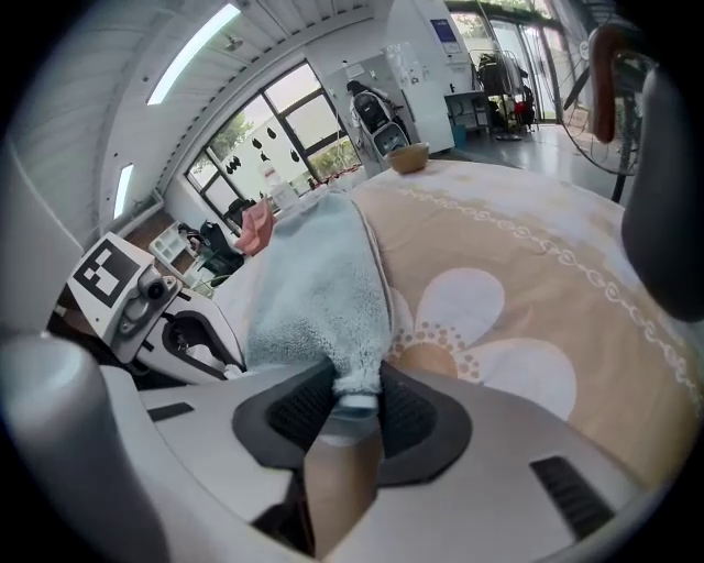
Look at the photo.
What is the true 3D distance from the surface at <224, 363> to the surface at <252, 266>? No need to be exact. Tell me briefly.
I'd say 30 cm.
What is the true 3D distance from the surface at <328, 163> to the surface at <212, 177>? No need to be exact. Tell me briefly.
I'd say 267 cm.
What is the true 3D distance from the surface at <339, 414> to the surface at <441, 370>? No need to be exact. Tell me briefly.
I'd say 7 cm.
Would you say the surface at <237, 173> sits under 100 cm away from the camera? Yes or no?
no
